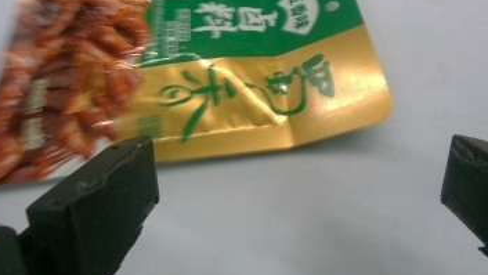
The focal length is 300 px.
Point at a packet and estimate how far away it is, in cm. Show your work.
Location: (213, 58)
Endpoints: (0, 83), (367, 36)
Span in the image = √((367 - 0)² + (83 - 36)²) = 370 px
Actual span ≈ 22.7 cm
Depth = focal length · actual span / span in the image = 300 · 22.7 / 370 = 18.4 cm
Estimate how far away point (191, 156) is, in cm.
16.1
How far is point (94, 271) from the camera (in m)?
0.063
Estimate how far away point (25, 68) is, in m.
0.187
